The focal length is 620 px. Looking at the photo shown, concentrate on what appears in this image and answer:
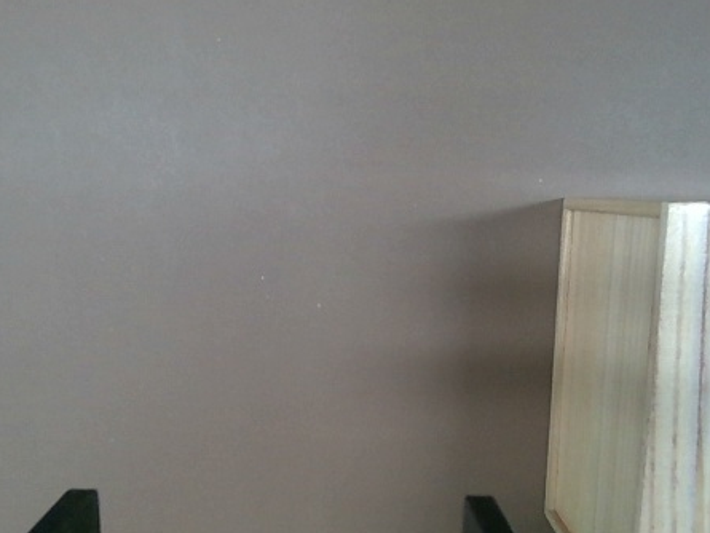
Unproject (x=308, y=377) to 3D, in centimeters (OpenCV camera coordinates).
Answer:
(-5.1, 12.2, 67.3)

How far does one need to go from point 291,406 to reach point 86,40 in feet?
1.451

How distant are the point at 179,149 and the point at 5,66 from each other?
0.202m

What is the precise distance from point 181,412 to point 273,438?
0.108 meters

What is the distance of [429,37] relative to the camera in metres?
0.637

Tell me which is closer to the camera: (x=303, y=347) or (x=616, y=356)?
(x=616, y=356)

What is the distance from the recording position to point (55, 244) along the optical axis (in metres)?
0.657

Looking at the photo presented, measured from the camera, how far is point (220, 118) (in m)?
0.644

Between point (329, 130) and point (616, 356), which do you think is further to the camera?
point (329, 130)

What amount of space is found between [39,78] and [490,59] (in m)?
0.468

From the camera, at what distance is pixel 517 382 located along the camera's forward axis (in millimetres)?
674

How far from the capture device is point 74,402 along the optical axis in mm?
676

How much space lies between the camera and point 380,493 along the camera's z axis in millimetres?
687

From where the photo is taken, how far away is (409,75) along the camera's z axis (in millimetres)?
641

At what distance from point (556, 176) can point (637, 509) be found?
331 mm

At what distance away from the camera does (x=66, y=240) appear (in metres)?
0.656

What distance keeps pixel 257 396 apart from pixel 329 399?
80mm

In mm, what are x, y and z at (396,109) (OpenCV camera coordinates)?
(42, -160, 644)

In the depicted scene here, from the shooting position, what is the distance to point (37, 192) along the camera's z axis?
2.135 ft

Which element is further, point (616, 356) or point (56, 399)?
point (56, 399)

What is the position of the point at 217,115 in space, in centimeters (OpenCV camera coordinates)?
(-14.3, -15.6, 64.3)
